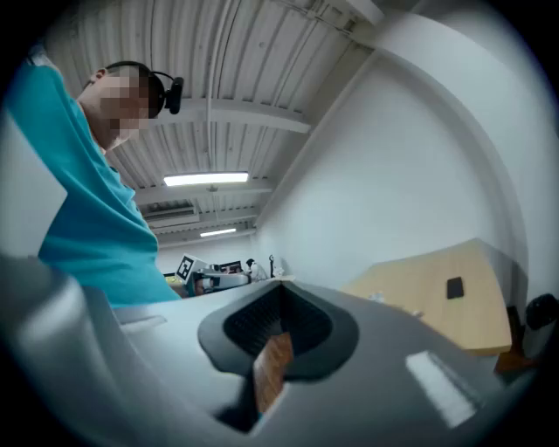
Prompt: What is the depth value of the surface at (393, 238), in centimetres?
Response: 103.3 cm, roughly.

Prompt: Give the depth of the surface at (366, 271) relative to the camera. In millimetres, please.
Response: About 1104 mm from the camera.

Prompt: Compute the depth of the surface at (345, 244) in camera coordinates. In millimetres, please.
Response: The surface at (345, 244) sits about 1627 mm away.

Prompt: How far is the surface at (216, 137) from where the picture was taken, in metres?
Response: Around 1.738 m.

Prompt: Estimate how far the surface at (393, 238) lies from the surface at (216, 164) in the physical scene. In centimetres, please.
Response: Straight line: 293.6 cm.

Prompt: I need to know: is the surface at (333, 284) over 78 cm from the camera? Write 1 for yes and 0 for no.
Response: 1

